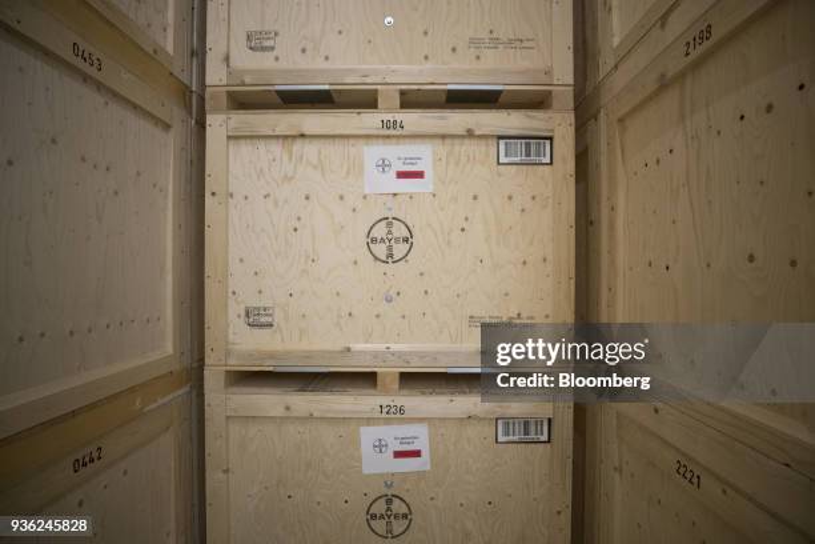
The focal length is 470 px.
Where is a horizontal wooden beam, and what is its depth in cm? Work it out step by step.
Position in the image: (404, 119)
Endpoints: (228, 124), (569, 122)
Size in pixels = √((569 - 228)² + (124 - 122)²) = 341 px
Physical size ≈ 109.6 cm
Depth = focal length × physical size / size in pixels = 470 × 109.6 / 341 = 151.1 cm
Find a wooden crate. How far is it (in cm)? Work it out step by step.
Position in the image: (329, 224)
Endpoints: (207, 251), (571, 224)
Size in pixels = √((571 - 207)² + (251 - 224)²) = 365 px
Physical size ≈ 118.3 cm
Depth = focal length × physical size / size in pixels = 470 × 118.3 / 365 = 152.3 cm
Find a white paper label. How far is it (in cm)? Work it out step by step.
Position in the image: (394, 448)
Endpoints: (362, 450), (429, 447)
Size in pixels = √((429 - 362)² + (450 - 447)²) = 67 px
Physical size ≈ 21.5 cm
Depth = focal length × physical size / size in pixels = 470 × 21.5 / 67 = 150.8 cm
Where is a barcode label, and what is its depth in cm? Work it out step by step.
Position in the image: (522, 430)
Endpoints: (496, 431), (547, 430)
Size in pixels = √((547 - 496)² + (431 - 430)²) = 51 px
Physical size ≈ 16.6 cm
Depth = focal length × physical size / size in pixels = 470 × 16.6 / 51 = 153.0 cm
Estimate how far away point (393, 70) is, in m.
1.506
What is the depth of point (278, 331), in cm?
153.3
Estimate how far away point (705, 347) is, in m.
1.122
